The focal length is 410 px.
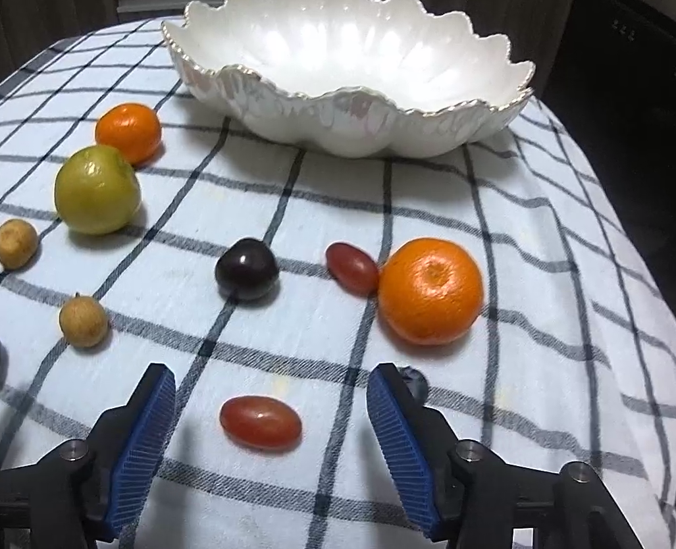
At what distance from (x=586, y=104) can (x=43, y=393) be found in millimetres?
857

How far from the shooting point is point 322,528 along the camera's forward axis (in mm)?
123

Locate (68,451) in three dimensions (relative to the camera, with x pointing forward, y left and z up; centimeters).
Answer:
(6.6, 5.5, -3.9)

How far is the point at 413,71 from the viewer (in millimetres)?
347

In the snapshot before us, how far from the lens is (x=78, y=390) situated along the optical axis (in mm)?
137

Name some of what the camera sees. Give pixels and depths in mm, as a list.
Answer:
- red grape tomato (260,422): 133 mm

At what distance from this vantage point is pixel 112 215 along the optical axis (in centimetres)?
17.5

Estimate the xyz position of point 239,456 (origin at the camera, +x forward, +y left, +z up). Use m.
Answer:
(0.136, 0.034, -0.067)

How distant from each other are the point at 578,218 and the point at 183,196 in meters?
0.262

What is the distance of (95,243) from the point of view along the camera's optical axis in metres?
0.188

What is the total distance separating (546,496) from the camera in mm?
71

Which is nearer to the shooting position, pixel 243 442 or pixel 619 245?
pixel 243 442

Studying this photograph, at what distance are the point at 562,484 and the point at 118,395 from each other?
0.154 metres

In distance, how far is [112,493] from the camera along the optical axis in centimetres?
6.1

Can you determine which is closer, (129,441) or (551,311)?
(129,441)

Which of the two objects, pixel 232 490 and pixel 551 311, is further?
pixel 551 311

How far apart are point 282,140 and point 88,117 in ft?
0.556

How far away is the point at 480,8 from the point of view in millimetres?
672
